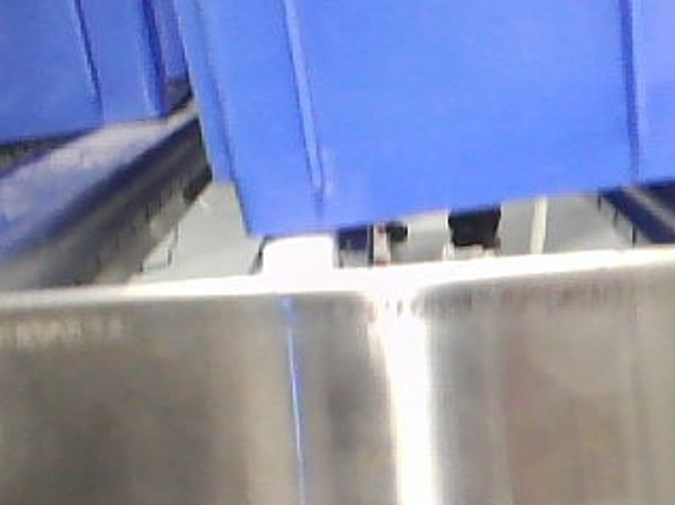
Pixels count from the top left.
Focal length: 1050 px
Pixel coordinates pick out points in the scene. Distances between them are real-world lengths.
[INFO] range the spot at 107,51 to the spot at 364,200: 272 mm
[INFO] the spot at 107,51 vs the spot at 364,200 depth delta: 225 mm
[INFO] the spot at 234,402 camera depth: 213 mm
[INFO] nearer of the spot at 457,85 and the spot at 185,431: the spot at 185,431
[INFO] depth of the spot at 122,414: 211 mm
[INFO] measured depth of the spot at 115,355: 209 mm
